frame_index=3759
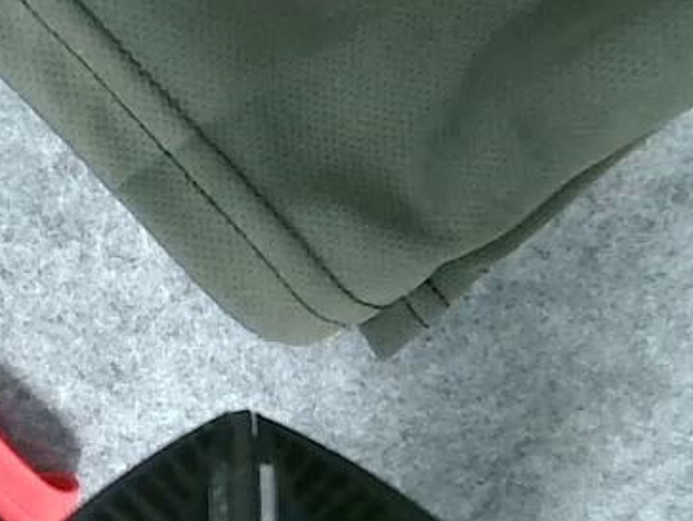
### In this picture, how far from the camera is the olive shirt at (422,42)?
Around 6.3 inches.

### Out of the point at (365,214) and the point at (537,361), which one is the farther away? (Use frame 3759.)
Looks like the point at (537,361).

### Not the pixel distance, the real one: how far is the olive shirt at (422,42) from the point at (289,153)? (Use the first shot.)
Straight line: 1.3 inches.

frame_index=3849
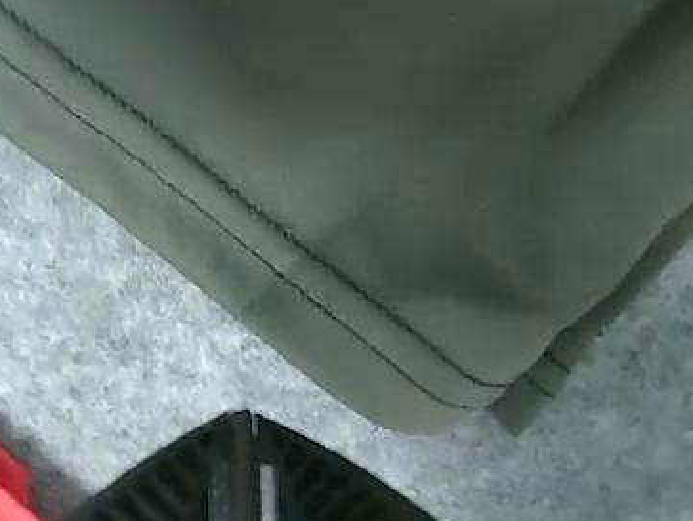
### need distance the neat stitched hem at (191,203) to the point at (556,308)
Just about 3.0 inches.

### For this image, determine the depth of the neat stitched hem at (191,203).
Somewhere near 6.8 inches.

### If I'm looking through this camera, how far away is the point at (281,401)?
It's roughly 7.7 inches from the lens.

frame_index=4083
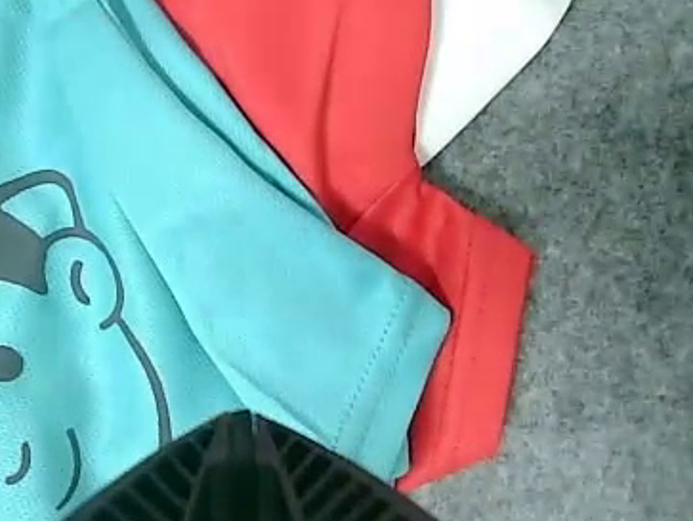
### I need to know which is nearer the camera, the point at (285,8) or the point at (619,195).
the point at (285,8)

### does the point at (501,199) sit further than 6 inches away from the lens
yes

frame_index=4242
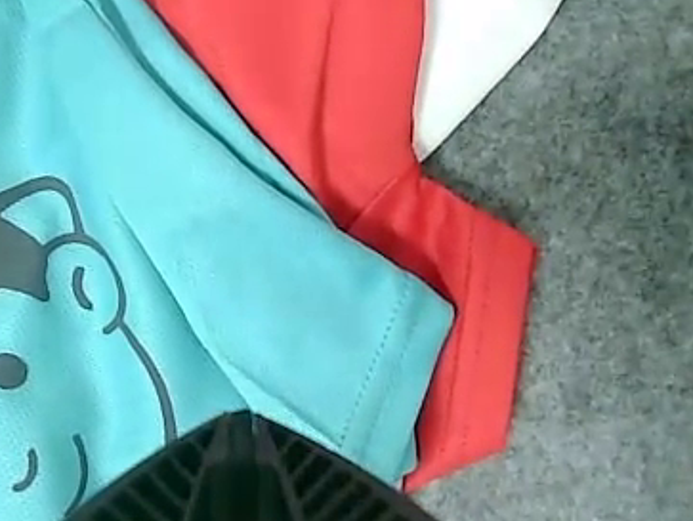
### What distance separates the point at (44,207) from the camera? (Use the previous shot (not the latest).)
Roughly 8.5 inches.

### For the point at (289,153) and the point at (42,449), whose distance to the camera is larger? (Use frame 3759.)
The point at (42,449) is farther.

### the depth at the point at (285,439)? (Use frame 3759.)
It's 4.6 inches away.

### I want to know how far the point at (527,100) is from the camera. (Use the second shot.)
6.6 inches from the camera.

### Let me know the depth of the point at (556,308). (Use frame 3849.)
Its depth is about 7.0 inches.

